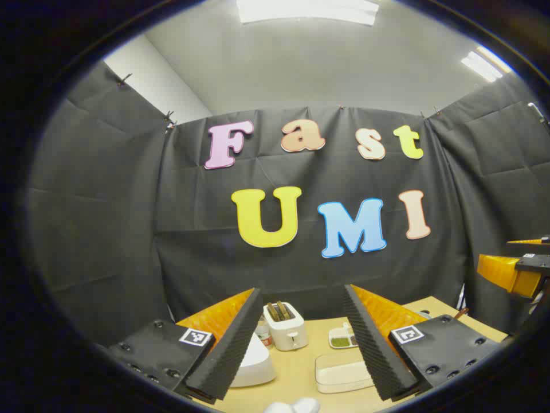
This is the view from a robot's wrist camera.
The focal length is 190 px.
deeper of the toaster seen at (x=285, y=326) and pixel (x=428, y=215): pixel (x=428, y=215)
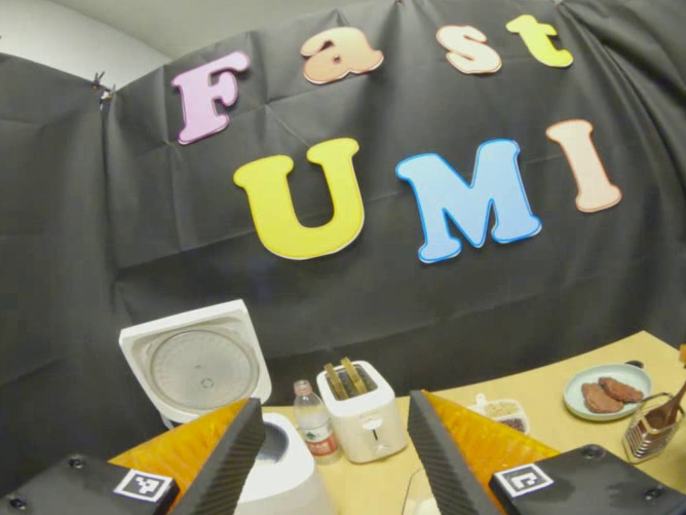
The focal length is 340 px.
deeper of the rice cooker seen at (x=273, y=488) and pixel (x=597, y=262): pixel (x=597, y=262)
